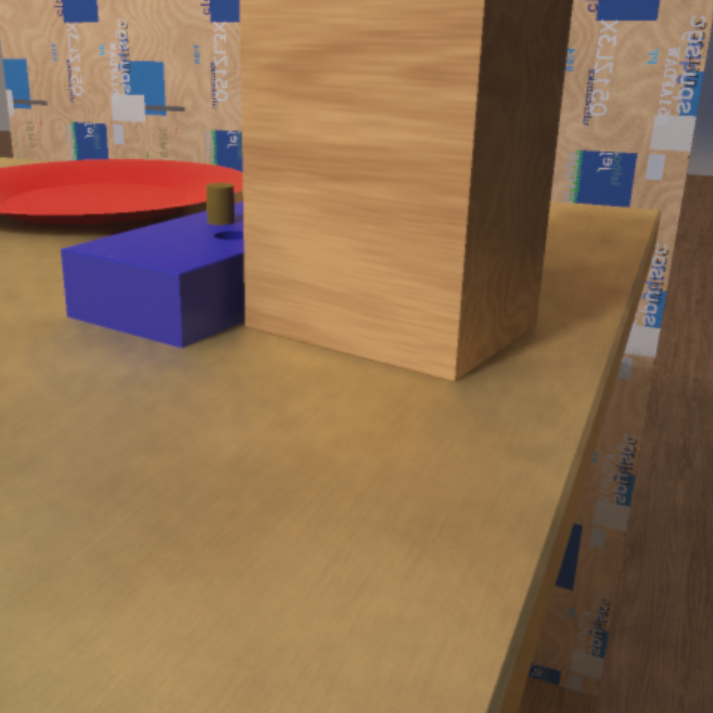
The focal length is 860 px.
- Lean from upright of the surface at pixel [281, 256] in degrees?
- 0°
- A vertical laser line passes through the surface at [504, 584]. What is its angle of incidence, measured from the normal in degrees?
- 0°
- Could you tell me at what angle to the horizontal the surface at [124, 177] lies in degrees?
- 13°
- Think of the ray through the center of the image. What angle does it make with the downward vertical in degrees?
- 69°
